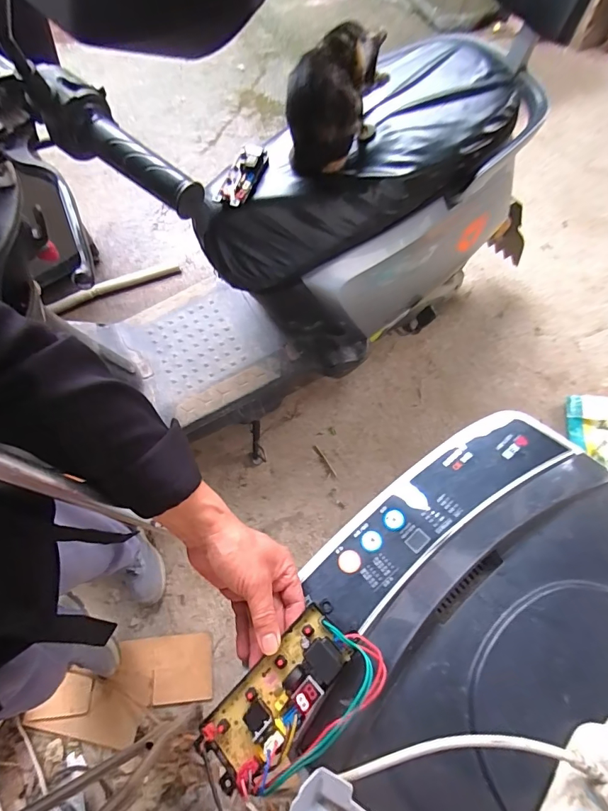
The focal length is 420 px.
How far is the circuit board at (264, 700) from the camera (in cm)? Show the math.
Opposite edges: (348, 649), (222, 788)
Actual size ≈ 16.3 cm
Size in pixels = √((348 - 222)² + (788 - 649)²) = 188 px
Depth = focal length × actual size / size in pixels = 420 × 16.3 / 188 = 36.4 cm
